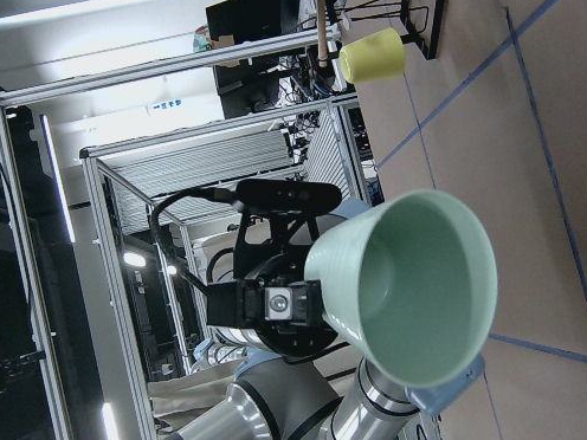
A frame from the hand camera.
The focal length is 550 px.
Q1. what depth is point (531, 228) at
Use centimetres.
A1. 72.2

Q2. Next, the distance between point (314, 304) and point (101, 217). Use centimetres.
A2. 188.2

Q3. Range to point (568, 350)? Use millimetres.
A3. 700

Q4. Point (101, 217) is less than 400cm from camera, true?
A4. Yes.

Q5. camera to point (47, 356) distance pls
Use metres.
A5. 1.330

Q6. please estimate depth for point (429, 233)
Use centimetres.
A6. 29.5

